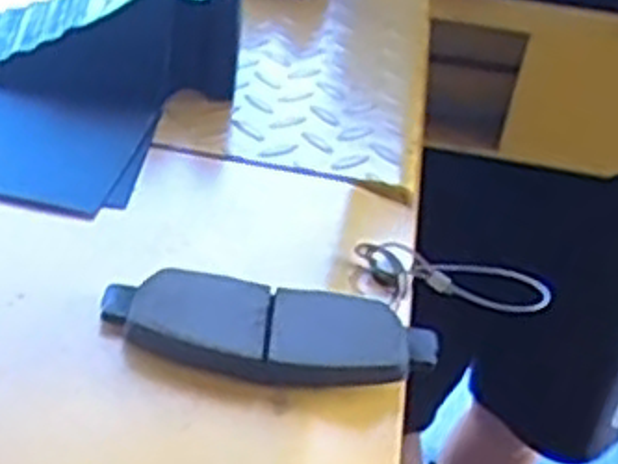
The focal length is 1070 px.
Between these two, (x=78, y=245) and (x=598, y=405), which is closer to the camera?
(x=78, y=245)

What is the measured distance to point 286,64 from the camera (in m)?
0.73

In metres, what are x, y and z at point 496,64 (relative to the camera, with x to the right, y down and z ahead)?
(0.183, -0.165, 1.071)

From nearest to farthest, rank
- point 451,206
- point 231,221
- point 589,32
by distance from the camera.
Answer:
1. point 231,221
2. point 589,32
3. point 451,206

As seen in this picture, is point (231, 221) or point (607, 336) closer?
point (231, 221)

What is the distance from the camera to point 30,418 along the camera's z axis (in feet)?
1.32

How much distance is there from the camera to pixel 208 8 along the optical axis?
65.5 centimetres

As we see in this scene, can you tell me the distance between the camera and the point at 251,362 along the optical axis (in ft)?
1.44

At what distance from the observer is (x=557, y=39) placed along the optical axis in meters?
1.04

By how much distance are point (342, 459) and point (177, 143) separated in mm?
252

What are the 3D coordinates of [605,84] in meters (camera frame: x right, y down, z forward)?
(0.295, -0.147, 1.099)

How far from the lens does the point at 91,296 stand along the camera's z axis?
0.47m

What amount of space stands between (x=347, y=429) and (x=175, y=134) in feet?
0.82

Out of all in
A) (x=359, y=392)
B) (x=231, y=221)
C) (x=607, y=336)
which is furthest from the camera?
(x=607, y=336)

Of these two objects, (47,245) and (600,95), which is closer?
(47,245)

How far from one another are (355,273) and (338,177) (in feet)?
0.30

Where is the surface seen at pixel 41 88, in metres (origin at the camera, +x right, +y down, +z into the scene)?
(-0.161, -0.087, 0.635)

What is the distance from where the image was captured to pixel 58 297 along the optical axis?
47.1 centimetres

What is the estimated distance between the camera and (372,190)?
60.7 centimetres

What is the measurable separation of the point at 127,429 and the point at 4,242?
14.4 cm

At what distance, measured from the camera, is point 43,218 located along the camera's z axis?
0.53 m

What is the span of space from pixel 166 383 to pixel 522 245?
3.414 ft
